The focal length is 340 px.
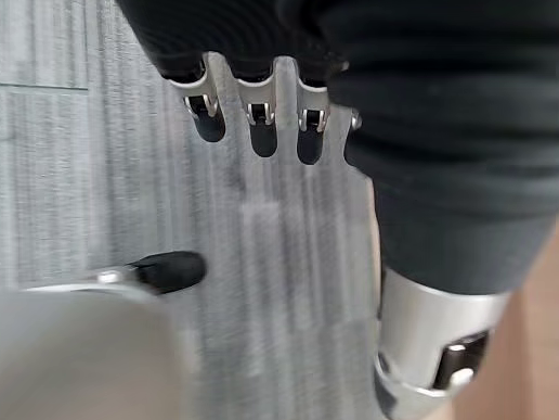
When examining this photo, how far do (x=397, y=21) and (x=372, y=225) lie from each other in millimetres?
682

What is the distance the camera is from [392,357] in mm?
106

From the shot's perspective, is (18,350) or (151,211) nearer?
(18,350)

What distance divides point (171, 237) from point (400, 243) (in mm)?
540

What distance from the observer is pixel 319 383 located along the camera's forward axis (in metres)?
0.618

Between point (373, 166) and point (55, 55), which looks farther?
point (55, 55)

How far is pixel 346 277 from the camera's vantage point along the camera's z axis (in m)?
0.666

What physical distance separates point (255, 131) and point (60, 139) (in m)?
0.492

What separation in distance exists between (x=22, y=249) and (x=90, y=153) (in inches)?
6.89

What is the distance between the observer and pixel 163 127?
59.9 centimetres

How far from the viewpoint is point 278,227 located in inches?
25.07

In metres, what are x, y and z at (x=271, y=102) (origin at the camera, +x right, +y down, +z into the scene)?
(-0.004, -0.052, 0.172)

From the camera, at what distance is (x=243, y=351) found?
0.584 m

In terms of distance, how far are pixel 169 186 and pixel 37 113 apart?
218mm

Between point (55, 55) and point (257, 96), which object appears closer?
point (257, 96)

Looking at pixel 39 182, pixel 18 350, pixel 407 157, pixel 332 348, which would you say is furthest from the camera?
pixel 332 348

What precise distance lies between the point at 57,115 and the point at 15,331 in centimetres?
48.6

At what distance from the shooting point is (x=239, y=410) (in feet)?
1.861

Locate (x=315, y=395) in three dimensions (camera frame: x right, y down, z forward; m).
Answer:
(0.068, 0.347, 0.613)

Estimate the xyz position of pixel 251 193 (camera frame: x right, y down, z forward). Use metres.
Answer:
(-0.050, -0.029, 0.630)

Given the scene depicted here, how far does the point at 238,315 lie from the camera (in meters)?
0.591

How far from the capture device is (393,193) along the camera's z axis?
75mm

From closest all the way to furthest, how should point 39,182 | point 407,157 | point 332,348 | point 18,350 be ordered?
point 407,157
point 18,350
point 39,182
point 332,348
